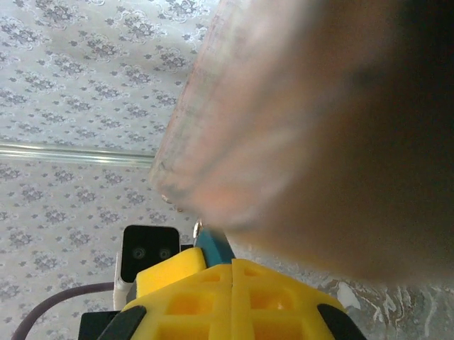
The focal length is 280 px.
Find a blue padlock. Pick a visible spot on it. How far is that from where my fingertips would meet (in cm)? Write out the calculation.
Where the fingertips would meet: at (231, 275), depth ~ 9.3 cm
Blue padlock: at (213, 244), depth ~ 11.4 cm
Ahead = object depth - fingertip depth = 11.4 - 9.3 = 2.1 cm
Right of the fingertips ~ -0.7 cm
Down from the fingertips ~ -0.5 cm
Total distance = sqrt(ahead**2 + right**2 + down**2) = sqrt(2.1**2 + (-0.7)**2 + (-0.5)**2) = 2.3 cm
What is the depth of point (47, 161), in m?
0.77
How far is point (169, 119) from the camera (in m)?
0.71
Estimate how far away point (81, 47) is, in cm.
50.5
